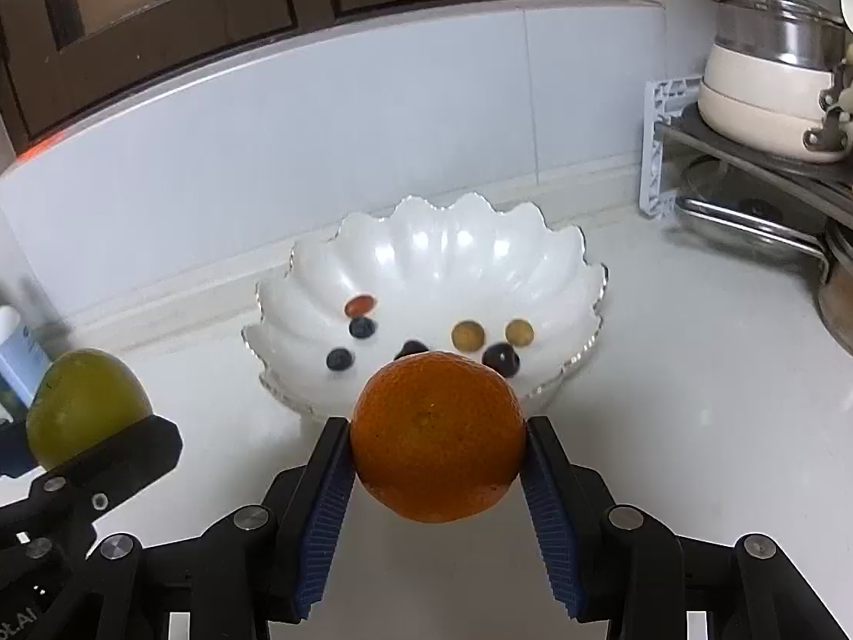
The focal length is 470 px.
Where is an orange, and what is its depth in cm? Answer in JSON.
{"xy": [438, 437], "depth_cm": 10.1}
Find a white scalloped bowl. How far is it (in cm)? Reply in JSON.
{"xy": [446, 254], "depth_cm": 46.6}
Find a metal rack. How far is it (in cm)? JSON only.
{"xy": [812, 174], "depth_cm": 29.7}
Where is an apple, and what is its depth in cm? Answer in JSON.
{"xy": [87, 415], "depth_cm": 10.7}
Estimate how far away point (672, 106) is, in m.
0.42
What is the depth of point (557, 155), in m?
0.50
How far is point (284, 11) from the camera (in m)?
0.40
